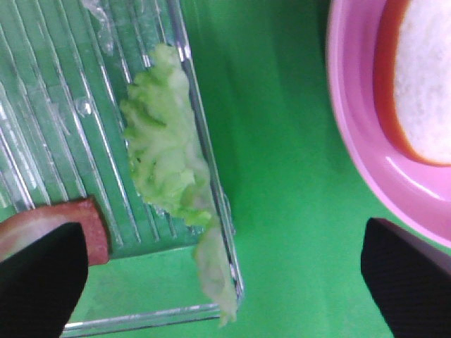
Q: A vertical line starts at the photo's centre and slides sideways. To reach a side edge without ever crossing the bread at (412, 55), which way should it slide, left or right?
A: Left
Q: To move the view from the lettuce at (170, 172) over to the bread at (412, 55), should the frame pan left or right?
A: Right
